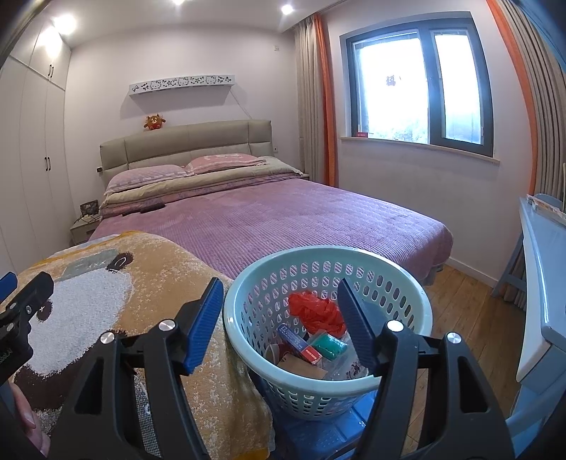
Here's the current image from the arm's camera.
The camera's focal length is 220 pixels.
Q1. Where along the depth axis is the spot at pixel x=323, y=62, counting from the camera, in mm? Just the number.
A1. 1903

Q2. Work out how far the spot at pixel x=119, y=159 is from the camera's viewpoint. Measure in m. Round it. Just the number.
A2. 1.60

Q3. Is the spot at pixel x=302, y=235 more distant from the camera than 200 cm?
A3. no

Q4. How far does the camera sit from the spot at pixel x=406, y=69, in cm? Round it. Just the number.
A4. 135

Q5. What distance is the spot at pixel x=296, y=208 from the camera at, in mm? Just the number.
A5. 1140

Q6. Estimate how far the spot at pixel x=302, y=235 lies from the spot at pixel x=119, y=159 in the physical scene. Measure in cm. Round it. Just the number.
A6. 196

